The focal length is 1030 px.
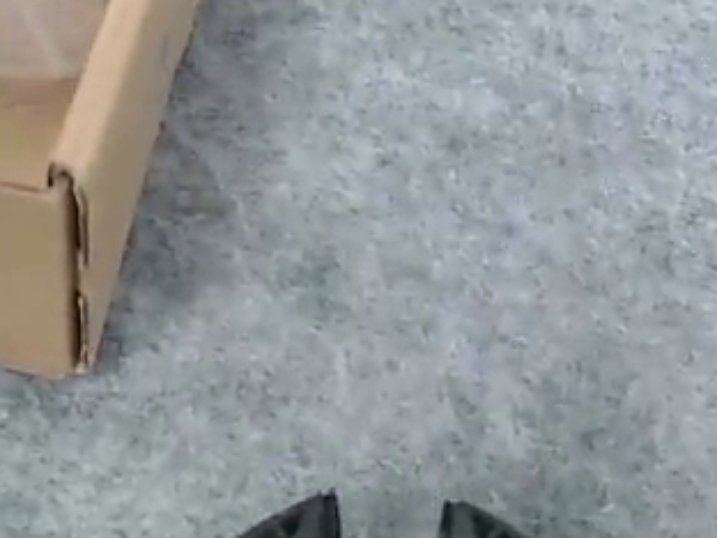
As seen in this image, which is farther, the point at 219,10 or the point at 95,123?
the point at 219,10

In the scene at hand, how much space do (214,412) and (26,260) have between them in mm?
45

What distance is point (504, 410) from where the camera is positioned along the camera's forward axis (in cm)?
18.0

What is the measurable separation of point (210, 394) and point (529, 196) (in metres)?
0.076

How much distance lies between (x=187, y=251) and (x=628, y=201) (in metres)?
0.089

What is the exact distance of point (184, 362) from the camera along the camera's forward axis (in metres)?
0.176

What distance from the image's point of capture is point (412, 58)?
22.0cm

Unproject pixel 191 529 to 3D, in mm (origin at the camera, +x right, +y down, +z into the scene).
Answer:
(-26, 41, 161)

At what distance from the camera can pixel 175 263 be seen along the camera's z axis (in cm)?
18.5

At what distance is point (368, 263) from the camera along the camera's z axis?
191 mm

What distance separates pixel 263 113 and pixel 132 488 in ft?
0.258

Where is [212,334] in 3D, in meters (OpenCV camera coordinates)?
(-0.025, 0.011, 0.179)

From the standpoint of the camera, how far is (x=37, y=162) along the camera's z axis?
0.623 ft

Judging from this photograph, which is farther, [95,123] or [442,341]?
[442,341]

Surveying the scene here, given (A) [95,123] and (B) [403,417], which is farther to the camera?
(B) [403,417]

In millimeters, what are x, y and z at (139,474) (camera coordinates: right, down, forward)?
(-35, 33, 165)

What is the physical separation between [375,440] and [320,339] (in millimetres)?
21

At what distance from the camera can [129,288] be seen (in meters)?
0.181

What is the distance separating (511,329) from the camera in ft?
0.619

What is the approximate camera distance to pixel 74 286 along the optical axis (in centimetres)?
14.4

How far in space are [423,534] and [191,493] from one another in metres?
0.038
